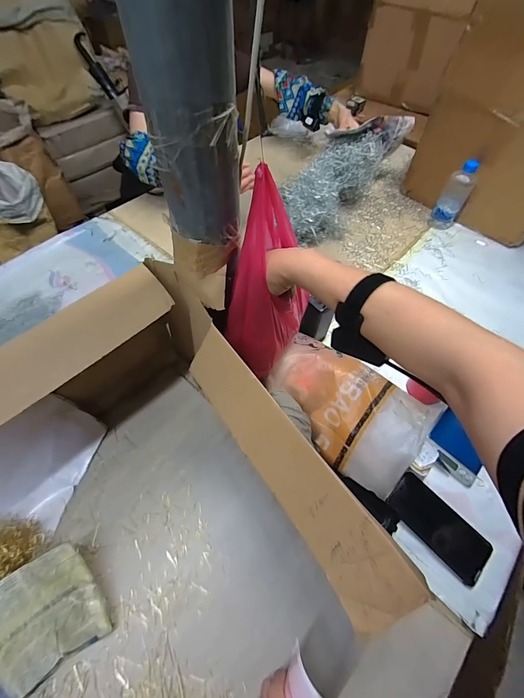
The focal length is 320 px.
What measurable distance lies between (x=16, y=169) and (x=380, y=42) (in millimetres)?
1558

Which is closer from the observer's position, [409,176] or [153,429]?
[153,429]

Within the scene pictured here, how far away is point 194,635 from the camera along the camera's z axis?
45.9cm

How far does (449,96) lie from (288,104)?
19.45 inches

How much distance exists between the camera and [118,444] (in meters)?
0.60

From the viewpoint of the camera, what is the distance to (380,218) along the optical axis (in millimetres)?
997

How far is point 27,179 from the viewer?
4.276 feet

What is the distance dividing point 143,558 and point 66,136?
7.088ft

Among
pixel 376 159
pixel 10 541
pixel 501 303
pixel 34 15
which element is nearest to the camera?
pixel 10 541

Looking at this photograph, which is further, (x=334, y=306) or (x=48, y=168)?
(x=48, y=168)

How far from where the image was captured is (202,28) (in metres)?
0.23

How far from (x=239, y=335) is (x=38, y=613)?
0.48 m

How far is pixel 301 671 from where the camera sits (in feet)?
1.24

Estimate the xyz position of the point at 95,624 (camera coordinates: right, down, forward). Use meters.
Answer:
(-0.233, 0.386, 0.446)

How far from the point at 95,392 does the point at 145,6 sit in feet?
1.78

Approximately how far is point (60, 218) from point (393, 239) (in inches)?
70.09

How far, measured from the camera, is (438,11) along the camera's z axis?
1.13 meters

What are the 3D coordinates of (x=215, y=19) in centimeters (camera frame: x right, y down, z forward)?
(-3.3, -23.9, 23.0)

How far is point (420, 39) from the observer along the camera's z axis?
120.8 cm

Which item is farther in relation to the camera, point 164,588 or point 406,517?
point 406,517

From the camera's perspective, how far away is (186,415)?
2.044 ft

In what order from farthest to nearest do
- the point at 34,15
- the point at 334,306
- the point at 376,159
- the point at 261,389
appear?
the point at 34,15, the point at 376,159, the point at 261,389, the point at 334,306

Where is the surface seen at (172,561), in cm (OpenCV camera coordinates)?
(-14.2, 33.6, 50.2)
